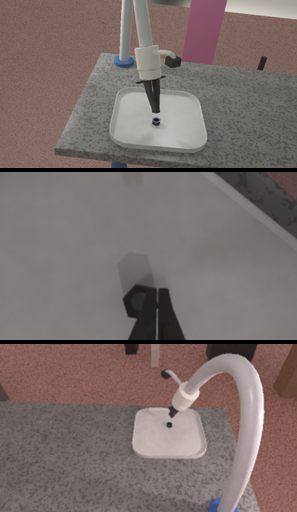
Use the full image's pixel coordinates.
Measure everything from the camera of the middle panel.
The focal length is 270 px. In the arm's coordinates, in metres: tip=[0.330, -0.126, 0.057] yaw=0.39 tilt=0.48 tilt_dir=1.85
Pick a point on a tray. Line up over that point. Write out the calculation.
Tray: pixel (115, 234)
Where the gripper would land: (154, 295)
Offset right in the picture ≈ -0.034 m
Offset up in the picture ≈ 0.049 m
Picture right, in the arm's axes = (cos(yaw), sin(yaw)) = (cos(0.39), sin(0.39)) = (0.925, 0.380)
Picture up, in the arm's axes = (-sin(yaw), cos(yaw)) = (-0.380, 0.925)
Move = offset right × picture right + offset up × picture up = -0.034 × (0.925, 0.380) + 0.049 × (-0.380, 0.925) = (-0.050, 0.032) m
Goal = tip + move = (0.330, -0.126) + (-0.050, 0.032) = (0.280, -0.094) m
Distance to move = √((-0.050)² + 0.032²) = 0.059 m
Lined up before moving (within 0.02 m)? 0.059 ≥ 0.02, so no
